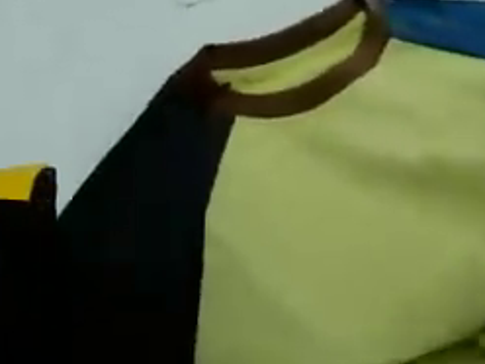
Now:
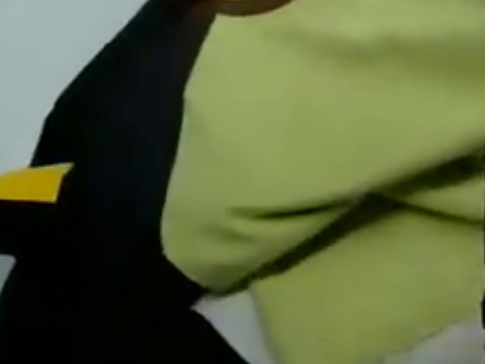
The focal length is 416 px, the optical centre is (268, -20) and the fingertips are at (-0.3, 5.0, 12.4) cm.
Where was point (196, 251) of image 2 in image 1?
out of view
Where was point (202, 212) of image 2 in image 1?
out of view
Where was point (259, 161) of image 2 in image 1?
[296, 311]
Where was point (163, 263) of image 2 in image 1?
out of view
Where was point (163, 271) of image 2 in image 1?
out of view
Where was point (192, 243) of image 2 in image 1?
out of view
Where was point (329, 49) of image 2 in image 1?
[368, 165]
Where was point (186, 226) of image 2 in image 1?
out of view
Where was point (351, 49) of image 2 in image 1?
[392, 165]
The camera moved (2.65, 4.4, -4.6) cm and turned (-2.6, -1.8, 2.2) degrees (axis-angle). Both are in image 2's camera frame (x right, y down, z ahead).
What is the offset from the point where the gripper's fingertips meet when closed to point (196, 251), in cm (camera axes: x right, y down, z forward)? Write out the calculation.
In image 1: out of view, so can't triangulate
Depth by eye ≈ 14.2 cm
Right of the camera ≈ -2.9 cm
Down from the camera ≈ 11.1 cm
From the fingertips = (right, down, depth) - fingertips = (-2.9, 11.1, 14.2) - (-0.3, 5.0, 12.4) = (-2.6, 6.1, 1.8) cm
If I closed now, would that point be between the fingertips? no
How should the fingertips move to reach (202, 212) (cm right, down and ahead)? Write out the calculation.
In image 1: out of view, so can't triangulate
Depth by eye ≈ 15.3 cm
Right of the camera ≈ -2.8 cm
Down from the camera ≈ 9.7 cm
From the fingertips = (right, down, depth) - fingertips = (-2.8, 9.7, 15.3) - (-0.3, 5.0, 12.4) = (-2.5, 4.7, 2.9) cm
If I closed now, would that point be between the fingertips? no
